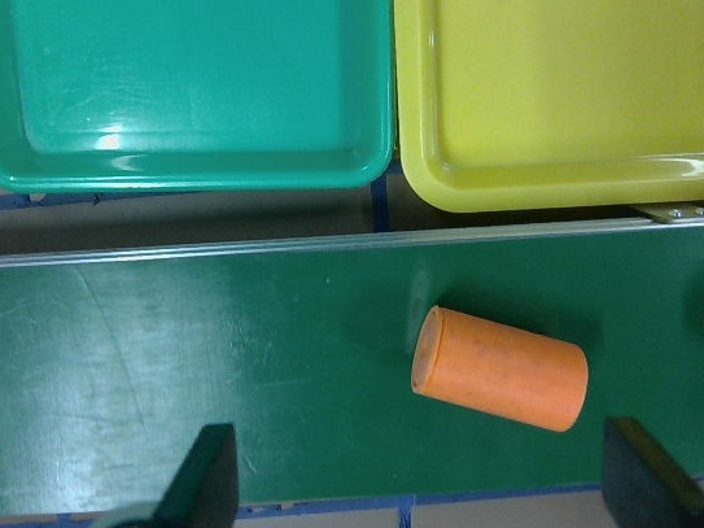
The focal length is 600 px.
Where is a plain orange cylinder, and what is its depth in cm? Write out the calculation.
Location: (504, 371)
Edges: (417, 347), (585, 393)
Apparent size = √((585 - 417)² + (393 - 347)²) = 174 px
Real size ≈ 8.9 cm
Depth = focal length · real size / apparent size = 600 · 8.9 / 174 = 30.7 cm
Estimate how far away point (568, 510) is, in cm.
43.5
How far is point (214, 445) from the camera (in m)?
0.133
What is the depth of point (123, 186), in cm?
36.0
